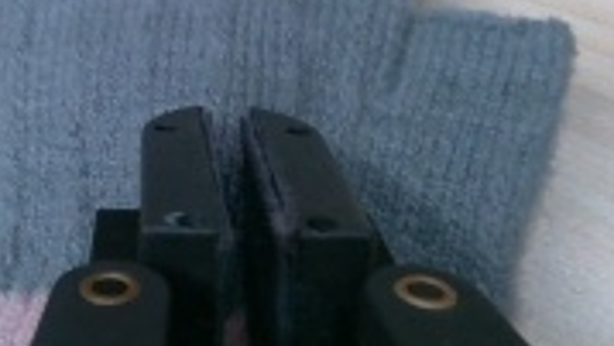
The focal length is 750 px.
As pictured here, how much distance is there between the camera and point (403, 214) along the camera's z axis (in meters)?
0.12

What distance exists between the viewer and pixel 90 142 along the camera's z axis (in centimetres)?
12.9

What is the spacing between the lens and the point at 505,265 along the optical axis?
0.396ft

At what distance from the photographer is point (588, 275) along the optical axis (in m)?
0.15

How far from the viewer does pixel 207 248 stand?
0.07m

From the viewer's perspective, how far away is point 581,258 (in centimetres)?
15.0

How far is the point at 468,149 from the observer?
12.0 cm

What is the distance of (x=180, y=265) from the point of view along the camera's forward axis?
2.88 inches

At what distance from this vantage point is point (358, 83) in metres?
0.12
